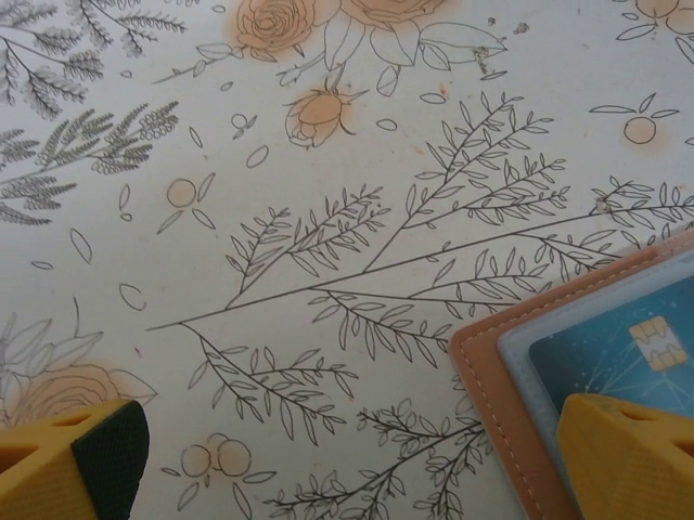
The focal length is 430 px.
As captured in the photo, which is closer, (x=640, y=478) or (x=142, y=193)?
(x=640, y=478)

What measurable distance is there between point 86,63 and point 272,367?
12.2cm

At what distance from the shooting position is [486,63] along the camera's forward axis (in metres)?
0.127

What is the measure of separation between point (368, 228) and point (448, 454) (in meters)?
0.063

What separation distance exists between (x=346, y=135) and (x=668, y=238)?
91mm

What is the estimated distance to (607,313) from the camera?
10.5cm

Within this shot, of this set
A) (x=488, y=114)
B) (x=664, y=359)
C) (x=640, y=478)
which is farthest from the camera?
(x=488, y=114)

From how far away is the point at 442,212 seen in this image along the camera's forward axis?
119mm

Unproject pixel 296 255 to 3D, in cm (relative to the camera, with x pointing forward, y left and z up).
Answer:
(12.2, 1.3, 0.1)

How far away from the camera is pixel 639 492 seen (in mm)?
69

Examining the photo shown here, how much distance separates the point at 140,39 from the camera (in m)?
0.144

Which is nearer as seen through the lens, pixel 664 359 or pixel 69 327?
pixel 664 359

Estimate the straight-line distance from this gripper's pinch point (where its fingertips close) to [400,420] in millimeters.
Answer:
21

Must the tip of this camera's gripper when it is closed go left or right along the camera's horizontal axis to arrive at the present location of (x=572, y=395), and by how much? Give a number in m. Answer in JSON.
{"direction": "right", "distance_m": 0.047}

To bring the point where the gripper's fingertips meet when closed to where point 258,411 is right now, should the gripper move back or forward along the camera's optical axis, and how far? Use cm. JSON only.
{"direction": "forward", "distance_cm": 2.1}

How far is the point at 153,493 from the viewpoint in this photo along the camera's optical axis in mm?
113

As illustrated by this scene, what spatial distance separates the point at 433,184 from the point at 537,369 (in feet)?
0.183

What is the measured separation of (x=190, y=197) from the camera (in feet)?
0.425

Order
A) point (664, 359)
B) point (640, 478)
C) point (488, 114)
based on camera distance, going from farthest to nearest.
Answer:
1. point (488, 114)
2. point (664, 359)
3. point (640, 478)

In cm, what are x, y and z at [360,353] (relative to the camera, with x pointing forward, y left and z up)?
(11.4, -0.5, -2.5)

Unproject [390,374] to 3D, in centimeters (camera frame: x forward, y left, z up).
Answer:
(11.2, -1.3, -3.0)

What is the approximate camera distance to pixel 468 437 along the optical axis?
10.7 cm

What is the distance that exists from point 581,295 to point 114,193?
0.138m

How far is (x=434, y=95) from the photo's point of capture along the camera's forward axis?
12.7 centimetres

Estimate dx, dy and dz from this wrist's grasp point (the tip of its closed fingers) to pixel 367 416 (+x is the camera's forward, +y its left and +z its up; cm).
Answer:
(1.7, -0.4, -0.6)

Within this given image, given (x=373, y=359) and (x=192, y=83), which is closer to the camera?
(x=373, y=359)

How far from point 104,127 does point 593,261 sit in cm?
15.3
